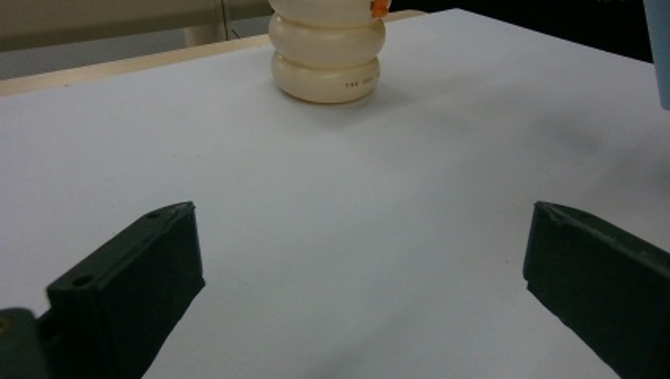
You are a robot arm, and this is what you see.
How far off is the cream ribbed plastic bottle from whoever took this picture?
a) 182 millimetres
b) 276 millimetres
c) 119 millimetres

b

